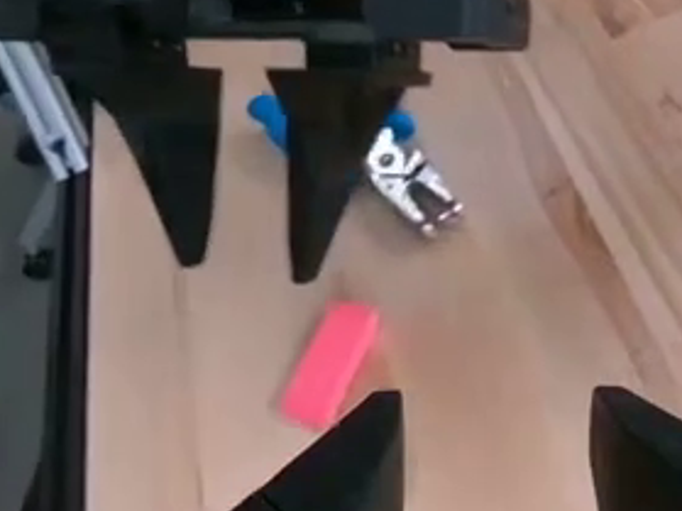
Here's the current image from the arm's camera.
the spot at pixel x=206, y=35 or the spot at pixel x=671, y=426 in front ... the spot at pixel x=671, y=426
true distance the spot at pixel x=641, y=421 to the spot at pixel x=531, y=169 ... 25.6cm
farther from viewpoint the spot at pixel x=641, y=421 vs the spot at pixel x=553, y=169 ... the spot at pixel x=553, y=169
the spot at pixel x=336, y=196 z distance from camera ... 26.5cm
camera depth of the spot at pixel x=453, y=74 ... 38.6cm
